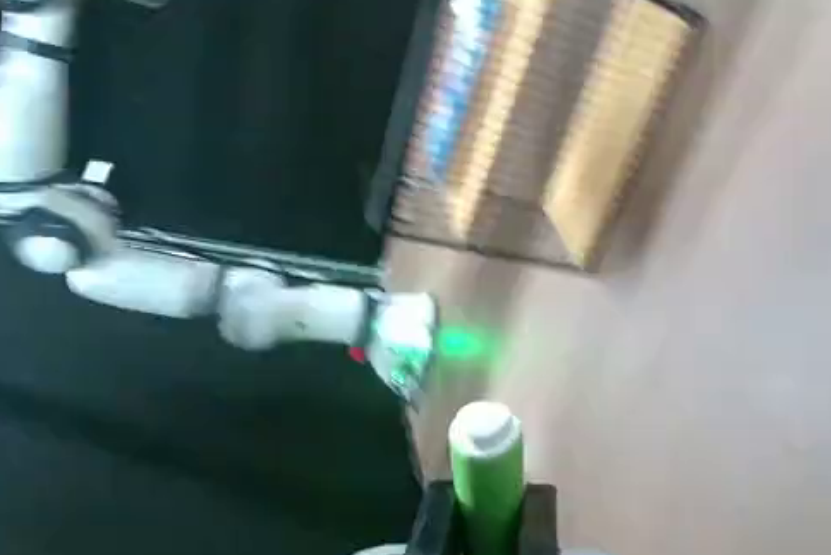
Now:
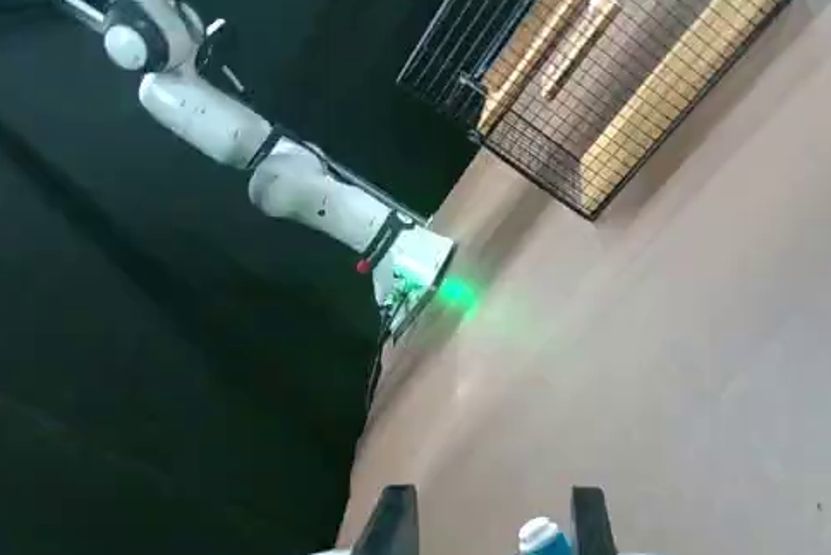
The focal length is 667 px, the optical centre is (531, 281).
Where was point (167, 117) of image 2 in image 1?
[113, 297]
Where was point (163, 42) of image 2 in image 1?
[82, 232]
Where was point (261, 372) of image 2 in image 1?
[314, 497]
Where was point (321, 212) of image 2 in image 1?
[302, 325]
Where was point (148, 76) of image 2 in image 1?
[81, 269]
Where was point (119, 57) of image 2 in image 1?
[44, 265]
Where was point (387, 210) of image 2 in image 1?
[357, 293]
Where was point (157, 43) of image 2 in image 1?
[80, 238]
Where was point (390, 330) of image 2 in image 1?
[408, 400]
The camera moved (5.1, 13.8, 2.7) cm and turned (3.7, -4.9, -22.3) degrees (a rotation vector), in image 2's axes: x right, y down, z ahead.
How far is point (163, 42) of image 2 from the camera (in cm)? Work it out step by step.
In image 1: (82, 232)
Lens distortion: small
With the camera's turn undone = (82, 232) rotated by (-3.7, 4.9, 22.3) degrees = (203, 129)
Disparity in y = 129 - 42 = 87 px
Pixels from centre = 129 - 281 = -152 px
Depth = (focal length * move down - pixels from centre * move ahead) / disparity = (667 * 13.8 - (-152) * 2.7) / 87 = (9204.6 - (-410.4)) / 87 = 9615 / 87 = 110.5 cm
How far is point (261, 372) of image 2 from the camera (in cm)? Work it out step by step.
In image 1: (314, 497)
Lens distortion: small
With the camera's turn undone = (314, 497) rotated by (-3.7, 4.9, 22.3) degrees = (298, 450)
Disparity in y = 450 - 372 = 78 px
Pixels from centre = 450 - 281 = 169 px
Depth = (focal length * move down - pixels from centre * move ahead) / disparity = (667 * 13.8 - 169 * 2.7) / 78 = (9204.6 - 456.3) / 78 = 8748.3 / 78 = 112.2 cm
